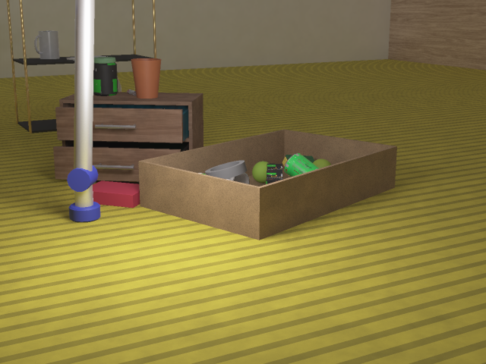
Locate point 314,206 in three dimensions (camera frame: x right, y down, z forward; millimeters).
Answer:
(172, 60, 1709)

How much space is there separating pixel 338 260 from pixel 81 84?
2.307ft

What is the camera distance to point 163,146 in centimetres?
219.1

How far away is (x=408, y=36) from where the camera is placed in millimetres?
6010

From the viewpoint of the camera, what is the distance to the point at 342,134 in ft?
9.14

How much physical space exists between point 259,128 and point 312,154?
779mm

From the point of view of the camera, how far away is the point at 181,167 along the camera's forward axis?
6.226 feet

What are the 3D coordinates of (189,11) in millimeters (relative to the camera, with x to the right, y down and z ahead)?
(-400, -1275, 5285)

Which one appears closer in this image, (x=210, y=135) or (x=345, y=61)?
(x=210, y=135)

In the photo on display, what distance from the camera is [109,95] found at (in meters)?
2.18

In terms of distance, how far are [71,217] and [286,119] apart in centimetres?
160.7

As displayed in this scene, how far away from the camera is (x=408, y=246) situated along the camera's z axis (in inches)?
60.31

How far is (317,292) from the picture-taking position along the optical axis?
1290 millimetres

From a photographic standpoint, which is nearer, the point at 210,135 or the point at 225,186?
the point at 225,186

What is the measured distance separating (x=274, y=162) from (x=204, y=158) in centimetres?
31.9

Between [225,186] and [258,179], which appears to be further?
[258,179]

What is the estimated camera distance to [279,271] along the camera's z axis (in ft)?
4.56

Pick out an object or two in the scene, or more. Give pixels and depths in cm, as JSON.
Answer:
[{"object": "jar", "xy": [105, 76], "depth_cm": 215.8}, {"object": "box", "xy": [116, 194], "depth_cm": 181.2}]
